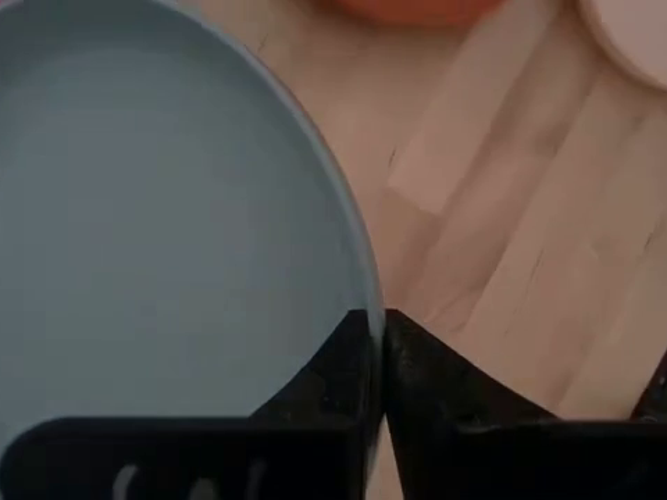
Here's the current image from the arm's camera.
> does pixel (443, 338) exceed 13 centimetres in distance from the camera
Yep
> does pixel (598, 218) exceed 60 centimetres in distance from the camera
Nope
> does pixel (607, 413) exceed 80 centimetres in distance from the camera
Nope
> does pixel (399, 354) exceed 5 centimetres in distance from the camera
Yep
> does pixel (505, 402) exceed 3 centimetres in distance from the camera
Yep
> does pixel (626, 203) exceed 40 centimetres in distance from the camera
Nope
